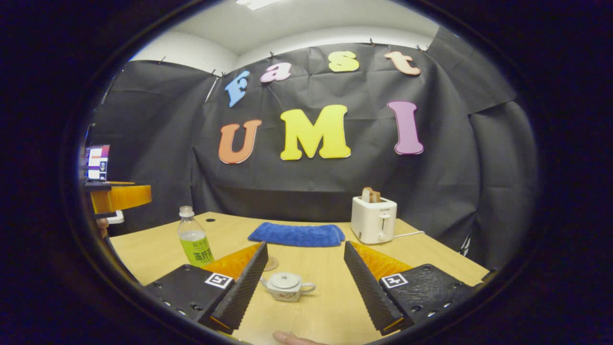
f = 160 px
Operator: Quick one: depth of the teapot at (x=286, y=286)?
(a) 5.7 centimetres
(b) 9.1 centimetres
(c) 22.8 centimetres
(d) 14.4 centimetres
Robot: c
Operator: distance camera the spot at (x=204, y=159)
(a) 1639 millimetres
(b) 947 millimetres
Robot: b
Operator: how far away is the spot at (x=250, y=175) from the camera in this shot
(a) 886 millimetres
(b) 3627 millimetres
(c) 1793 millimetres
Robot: a
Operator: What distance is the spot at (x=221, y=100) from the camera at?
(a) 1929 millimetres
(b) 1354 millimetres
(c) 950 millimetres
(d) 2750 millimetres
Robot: c
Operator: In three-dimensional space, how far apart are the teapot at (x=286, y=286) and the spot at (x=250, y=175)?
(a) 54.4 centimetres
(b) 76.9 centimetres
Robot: b
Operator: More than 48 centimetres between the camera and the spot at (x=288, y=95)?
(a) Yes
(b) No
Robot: a
